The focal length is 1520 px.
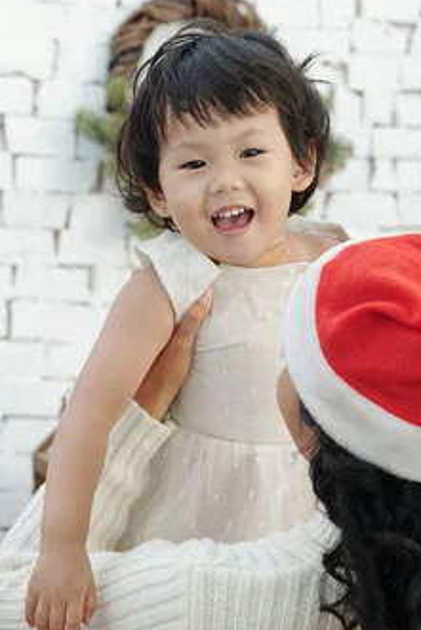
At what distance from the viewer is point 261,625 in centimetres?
110

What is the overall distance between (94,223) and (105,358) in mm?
1212

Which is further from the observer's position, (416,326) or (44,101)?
(44,101)

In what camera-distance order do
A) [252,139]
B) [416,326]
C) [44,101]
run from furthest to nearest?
[44,101] > [252,139] > [416,326]

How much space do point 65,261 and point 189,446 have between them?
113 centimetres

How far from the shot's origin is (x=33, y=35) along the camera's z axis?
8.25 ft

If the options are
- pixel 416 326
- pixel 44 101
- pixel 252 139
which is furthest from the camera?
pixel 44 101

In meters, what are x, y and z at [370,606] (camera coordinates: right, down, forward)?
(0.11, 0.20, 1.04)

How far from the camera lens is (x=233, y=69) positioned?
138cm

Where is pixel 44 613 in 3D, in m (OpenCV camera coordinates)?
(-0.13, 0.24, 1.20)

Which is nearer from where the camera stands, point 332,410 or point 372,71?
point 332,410

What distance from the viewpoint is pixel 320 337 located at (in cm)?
106

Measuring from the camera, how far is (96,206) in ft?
8.36

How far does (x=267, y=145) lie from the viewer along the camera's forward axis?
4.61 feet

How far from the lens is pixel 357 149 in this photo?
2708mm

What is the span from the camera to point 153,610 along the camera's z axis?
1.13 m

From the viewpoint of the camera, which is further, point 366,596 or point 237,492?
point 237,492

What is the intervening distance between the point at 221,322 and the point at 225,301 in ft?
0.07

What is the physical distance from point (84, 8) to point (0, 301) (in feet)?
1.64

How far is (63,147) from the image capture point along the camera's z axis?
99.7 inches

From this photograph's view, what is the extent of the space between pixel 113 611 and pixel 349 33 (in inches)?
67.3

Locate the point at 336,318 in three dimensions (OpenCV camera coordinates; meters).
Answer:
(0.09, 0.00, 1.05)

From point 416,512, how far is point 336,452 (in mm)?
71
